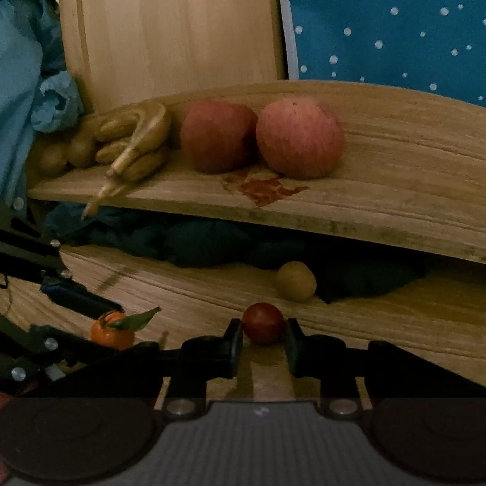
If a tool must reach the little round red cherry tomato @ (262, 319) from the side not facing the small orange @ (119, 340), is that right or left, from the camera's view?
right

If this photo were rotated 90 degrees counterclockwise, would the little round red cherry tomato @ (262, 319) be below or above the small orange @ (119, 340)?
above

